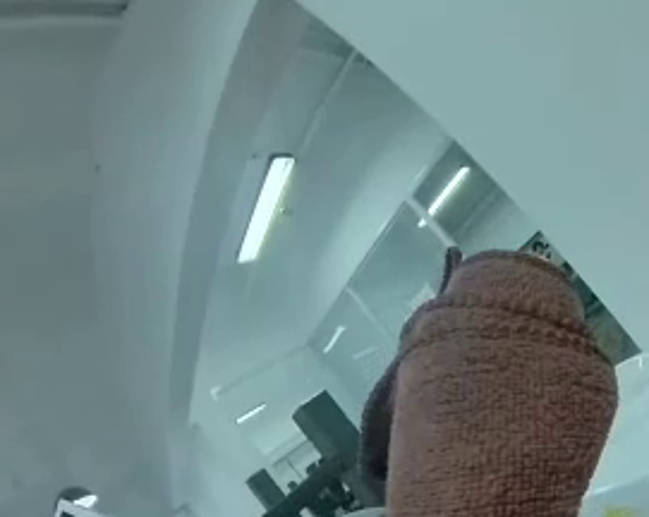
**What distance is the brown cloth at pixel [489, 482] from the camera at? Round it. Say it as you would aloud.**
Five centimetres.

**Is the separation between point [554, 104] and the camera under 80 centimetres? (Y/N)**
Y.

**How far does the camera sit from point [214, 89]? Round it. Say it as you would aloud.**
One hundred twenty-seven centimetres.

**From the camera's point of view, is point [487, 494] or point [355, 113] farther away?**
Point [355, 113].

